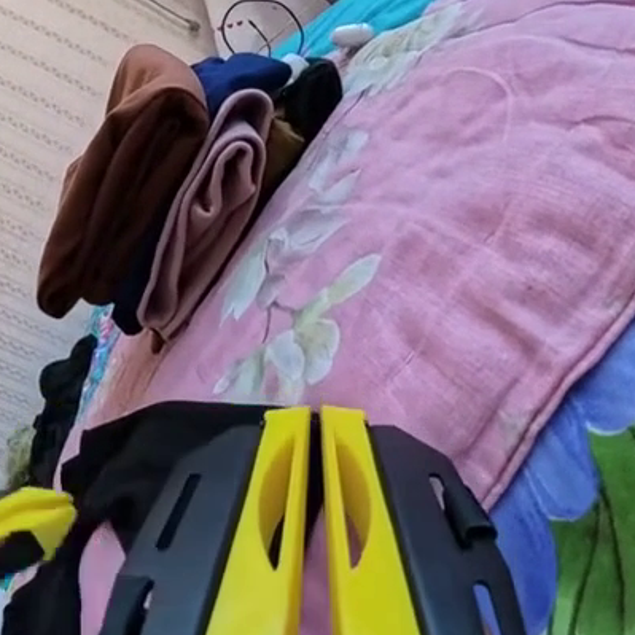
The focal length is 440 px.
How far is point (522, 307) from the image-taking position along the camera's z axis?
0.135 meters

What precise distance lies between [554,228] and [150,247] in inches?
14.97

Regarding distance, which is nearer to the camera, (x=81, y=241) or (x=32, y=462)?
(x=81, y=241)

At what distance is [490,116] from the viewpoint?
201mm

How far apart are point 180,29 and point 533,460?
2076 mm

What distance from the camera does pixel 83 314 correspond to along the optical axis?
1881mm

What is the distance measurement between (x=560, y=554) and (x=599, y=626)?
0.035 m

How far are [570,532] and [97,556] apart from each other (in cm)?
42.3

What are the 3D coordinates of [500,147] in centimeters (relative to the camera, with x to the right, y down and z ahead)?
(7.8, -7.7, 18.2)

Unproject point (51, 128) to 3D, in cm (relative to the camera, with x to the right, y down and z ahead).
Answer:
(-107.0, -82.5, 160.0)

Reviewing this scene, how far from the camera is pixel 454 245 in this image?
17.2 cm

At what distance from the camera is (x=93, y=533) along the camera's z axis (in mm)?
396

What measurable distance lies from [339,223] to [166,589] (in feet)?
0.782

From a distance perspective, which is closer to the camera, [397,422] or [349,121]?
[397,422]

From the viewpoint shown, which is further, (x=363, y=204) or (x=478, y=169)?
(x=363, y=204)

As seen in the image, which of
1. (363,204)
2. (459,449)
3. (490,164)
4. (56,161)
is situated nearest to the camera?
(459,449)

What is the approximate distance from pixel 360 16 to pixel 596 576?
26.60 inches

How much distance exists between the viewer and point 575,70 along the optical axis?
162mm

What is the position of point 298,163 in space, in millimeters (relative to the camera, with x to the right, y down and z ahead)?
(-18, -149, 423)

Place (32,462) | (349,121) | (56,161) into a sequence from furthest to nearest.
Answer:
(56,161) > (32,462) > (349,121)

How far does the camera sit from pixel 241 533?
0.244ft

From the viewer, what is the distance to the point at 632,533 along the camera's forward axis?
10.1 cm

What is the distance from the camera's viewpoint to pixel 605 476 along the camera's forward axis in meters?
0.106
